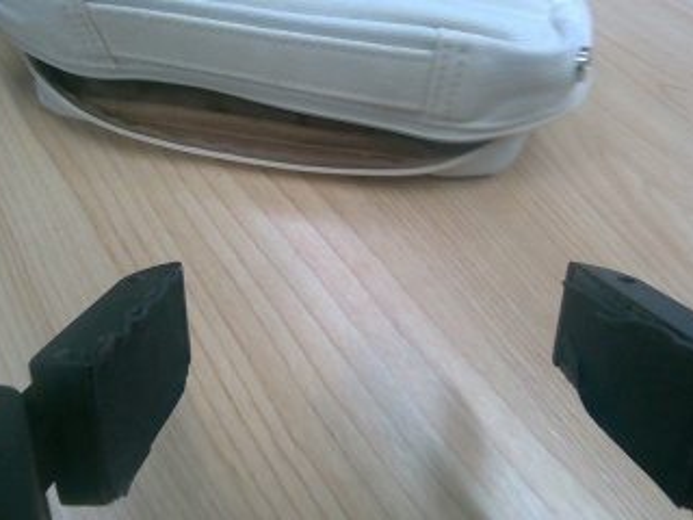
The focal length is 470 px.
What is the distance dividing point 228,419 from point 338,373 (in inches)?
1.39

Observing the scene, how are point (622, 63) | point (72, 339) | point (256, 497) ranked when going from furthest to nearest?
point (622, 63) > point (256, 497) > point (72, 339)

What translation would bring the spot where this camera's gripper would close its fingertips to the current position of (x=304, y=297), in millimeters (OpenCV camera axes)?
(-19, 6, 43)

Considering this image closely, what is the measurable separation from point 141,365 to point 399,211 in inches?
4.62

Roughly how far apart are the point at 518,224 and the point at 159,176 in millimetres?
136

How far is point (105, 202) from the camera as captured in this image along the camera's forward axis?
0.173m

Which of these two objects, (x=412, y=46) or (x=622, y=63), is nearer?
(x=412, y=46)

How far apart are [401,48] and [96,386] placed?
0.123 m

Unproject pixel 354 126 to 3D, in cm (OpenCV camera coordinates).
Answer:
(0.3, -4.9, 17.4)

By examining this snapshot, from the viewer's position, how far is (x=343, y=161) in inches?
6.82

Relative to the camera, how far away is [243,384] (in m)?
0.142

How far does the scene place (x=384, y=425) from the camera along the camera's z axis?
137 millimetres

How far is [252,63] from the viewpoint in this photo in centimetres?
15.3

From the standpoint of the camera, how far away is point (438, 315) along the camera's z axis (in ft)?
0.505

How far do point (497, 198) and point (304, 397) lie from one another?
100mm

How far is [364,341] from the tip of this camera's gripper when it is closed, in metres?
0.041

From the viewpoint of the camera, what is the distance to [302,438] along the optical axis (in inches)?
5.31

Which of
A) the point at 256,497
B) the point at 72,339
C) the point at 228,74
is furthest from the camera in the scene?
the point at 228,74

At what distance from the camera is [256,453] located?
0.133 metres

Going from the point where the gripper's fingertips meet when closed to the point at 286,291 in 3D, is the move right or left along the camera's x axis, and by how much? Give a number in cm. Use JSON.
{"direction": "left", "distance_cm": 2.5}

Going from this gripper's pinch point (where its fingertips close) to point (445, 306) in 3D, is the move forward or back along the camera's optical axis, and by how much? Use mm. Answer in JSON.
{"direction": "forward", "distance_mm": 43}

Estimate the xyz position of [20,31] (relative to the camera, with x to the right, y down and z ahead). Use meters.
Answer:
(-0.115, -0.080, 0.160)

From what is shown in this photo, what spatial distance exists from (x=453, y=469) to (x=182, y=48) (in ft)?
0.510

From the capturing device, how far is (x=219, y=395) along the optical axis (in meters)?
0.140

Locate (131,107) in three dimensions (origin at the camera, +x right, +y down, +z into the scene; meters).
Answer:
(-0.086, -0.061, 0.184)

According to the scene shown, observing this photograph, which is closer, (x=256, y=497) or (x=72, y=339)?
(x=72, y=339)

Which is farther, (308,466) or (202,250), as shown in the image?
(202,250)
